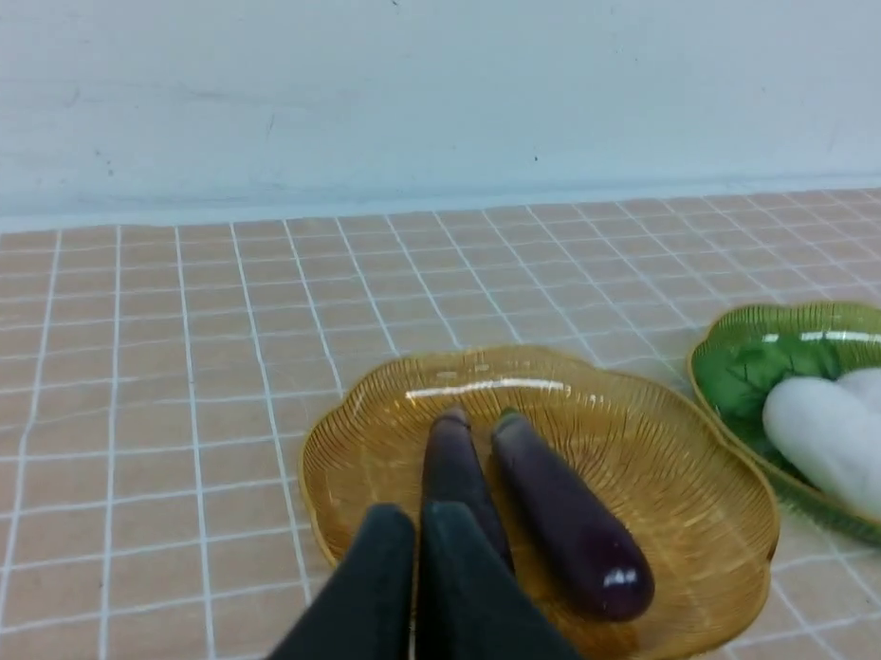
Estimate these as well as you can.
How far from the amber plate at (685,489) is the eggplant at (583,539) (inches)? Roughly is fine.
~4 in

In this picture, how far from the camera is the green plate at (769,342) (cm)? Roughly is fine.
~59 cm

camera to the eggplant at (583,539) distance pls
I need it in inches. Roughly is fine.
~16 in

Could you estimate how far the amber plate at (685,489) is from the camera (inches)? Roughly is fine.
~19 in

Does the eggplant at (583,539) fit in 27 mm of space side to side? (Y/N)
N

